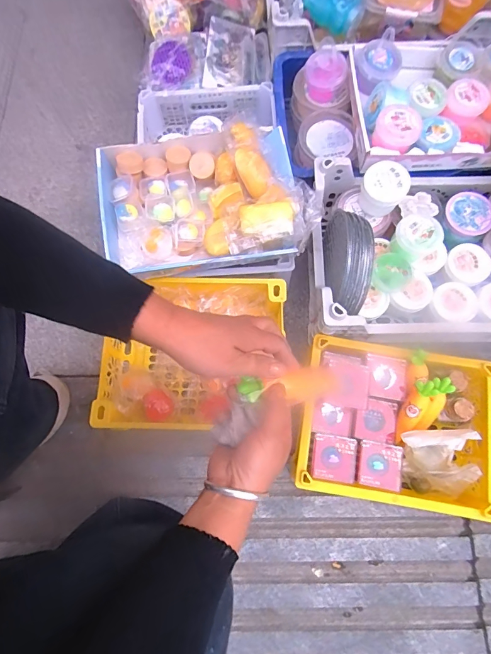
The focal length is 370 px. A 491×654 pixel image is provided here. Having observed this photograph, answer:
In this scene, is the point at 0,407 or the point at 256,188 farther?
the point at 256,188

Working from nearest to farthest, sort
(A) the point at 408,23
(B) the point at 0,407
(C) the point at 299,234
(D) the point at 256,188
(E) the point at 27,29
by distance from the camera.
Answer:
1. (B) the point at 0,407
2. (C) the point at 299,234
3. (D) the point at 256,188
4. (A) the point at 408,23
5. (E) the point at 27,29

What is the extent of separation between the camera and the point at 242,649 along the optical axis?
553 mm

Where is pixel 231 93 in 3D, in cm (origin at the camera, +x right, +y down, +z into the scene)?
(-2.6, -45.6, 72.8)

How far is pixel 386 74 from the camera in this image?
0.626m

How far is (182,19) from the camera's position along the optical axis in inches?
29.81

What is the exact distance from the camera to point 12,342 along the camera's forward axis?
38.8 centimetres

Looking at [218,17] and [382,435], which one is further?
[218,17]

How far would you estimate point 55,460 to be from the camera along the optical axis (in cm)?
62.6

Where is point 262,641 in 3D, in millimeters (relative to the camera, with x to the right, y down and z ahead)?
(26, 470, 557)

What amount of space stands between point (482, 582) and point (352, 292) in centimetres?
49.9

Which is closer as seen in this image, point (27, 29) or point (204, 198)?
point (204, 198)

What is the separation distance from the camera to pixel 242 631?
56.1 cm

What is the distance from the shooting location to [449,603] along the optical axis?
0.566 meters

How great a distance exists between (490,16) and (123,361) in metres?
0.898

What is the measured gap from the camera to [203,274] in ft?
2.014

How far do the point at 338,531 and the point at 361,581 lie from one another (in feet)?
0.249

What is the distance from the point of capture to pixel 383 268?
0.592m

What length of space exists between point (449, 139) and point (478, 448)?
483 millimetres

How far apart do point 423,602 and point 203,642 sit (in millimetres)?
443

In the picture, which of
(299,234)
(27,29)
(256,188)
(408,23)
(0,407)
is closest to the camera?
(0,407)

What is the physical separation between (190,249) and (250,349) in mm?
316

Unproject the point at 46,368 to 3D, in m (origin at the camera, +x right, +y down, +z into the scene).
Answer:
(-0.359, 0.074, 0.674)
